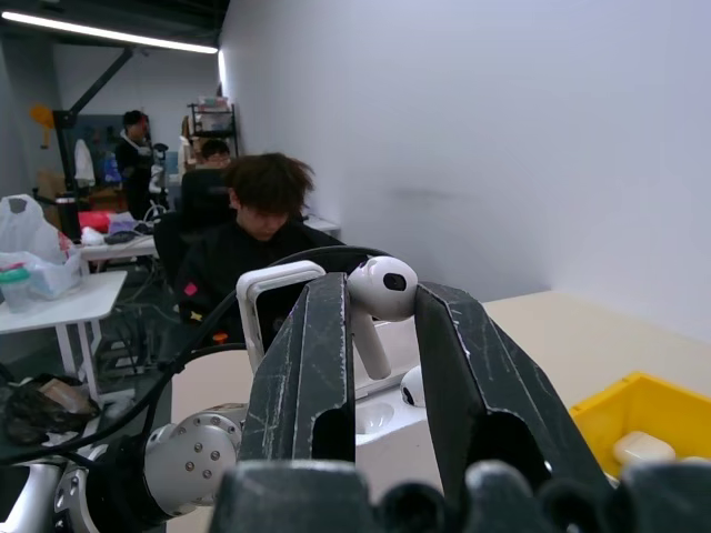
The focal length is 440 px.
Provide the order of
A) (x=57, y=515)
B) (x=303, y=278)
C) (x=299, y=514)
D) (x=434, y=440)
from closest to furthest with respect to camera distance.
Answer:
(x=299, y=514), (x=434, y=440), (x=303, y=278), (x=57, y=515)

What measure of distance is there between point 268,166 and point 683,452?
3.085 feet

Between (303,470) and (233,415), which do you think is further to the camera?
(233,415)

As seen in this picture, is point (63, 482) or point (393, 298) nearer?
point (393, 298)

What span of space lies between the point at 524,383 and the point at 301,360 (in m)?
0.033

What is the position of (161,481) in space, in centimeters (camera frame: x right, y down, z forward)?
(-11.8, 13.5, 27.1)

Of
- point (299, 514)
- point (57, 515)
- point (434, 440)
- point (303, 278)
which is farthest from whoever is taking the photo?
point (57, 515)

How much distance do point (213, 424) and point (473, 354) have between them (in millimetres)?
240

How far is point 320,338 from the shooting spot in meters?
0.069

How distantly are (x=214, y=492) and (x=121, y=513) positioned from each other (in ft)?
0.200

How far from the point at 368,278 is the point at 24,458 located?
0.984ft

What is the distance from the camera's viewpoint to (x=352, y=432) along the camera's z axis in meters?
0.060

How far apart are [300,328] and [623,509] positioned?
0.048 metres

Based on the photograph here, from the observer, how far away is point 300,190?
1.113m

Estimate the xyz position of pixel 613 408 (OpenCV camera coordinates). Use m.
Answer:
(0.248, 0.135, 0.408)

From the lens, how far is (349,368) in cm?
6.3

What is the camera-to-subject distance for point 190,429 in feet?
0.877

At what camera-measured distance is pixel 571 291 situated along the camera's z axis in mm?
916

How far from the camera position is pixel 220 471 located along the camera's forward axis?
263 millimetres

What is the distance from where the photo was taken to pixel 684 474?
47 mm

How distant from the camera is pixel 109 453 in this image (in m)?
0.277

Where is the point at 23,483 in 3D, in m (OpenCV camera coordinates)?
(-0.198, 0.133, 0.263)
